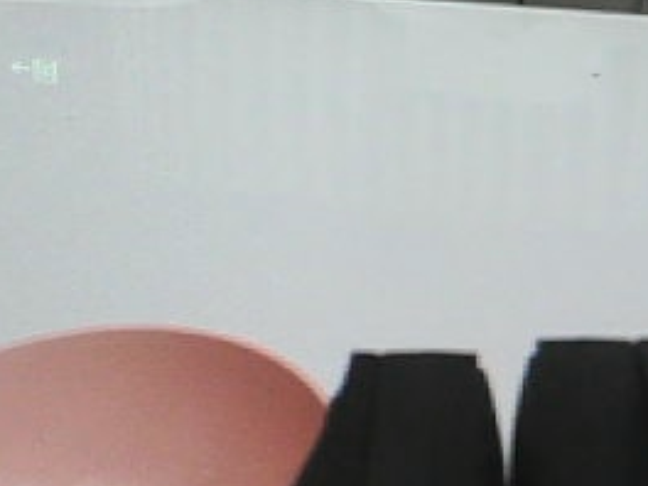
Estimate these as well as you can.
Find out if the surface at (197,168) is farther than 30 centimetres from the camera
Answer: Yes
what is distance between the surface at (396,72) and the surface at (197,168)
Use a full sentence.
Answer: As the crow flies, the surface at (396,72) to the surface at (197,168) is 17.0 centimetres.
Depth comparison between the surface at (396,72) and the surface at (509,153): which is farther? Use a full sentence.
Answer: Between the surface at (396,72) and the surface at (509,153), the greater distance from the camera belongs to the surface at (396,72).
